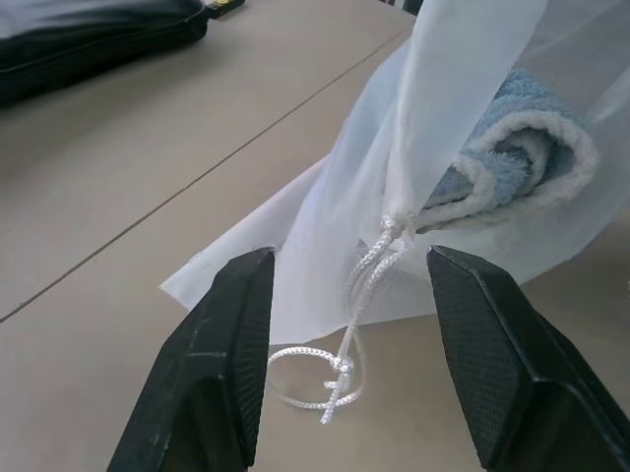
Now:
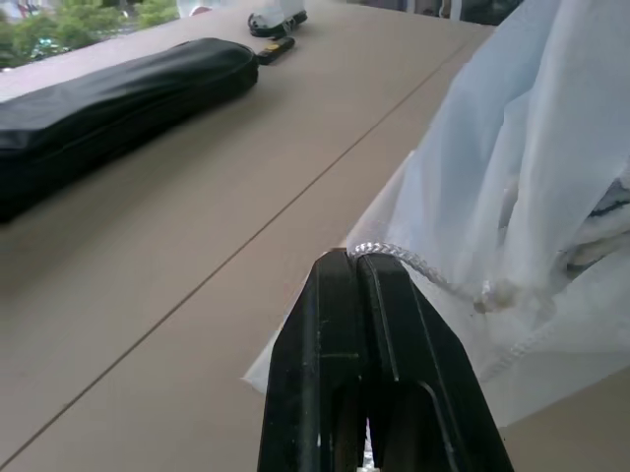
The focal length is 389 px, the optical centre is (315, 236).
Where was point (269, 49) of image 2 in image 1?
[218, 3]
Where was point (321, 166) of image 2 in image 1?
[263, 124]
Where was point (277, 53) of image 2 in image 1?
[226, 8]
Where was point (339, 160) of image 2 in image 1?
[279, 121]
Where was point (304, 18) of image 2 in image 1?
out of view
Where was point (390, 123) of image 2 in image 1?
[327, 94]
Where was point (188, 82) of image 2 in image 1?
[140, 23]
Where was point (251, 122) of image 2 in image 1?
[199, 73]
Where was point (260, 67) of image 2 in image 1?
[209, 20]
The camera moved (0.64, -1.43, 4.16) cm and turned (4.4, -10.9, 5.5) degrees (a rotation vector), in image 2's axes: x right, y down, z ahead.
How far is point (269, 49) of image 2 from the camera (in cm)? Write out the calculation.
Match in image 1: (218, 3)
Lens distortion: small
With the camera's turn undone = (218, 3) rotated by (-4.4, 10.9, -5.5) degrees = (277, 55)
Disparity in x = 277 - 269 = 8 px, too small to triangulate
Depth ≈ 45.7 cm
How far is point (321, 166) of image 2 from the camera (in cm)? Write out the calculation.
Match in image 1: (263, 124)
Lens distortion: small
With the camera's turn undone = (263, 124) rotated by (-4.4, 10.9, -5.5) degrees = (329, 158)
Disparity in x = 329 - 321 = 8 px, too small to triangulate
Depth ≈ 28.1 cm
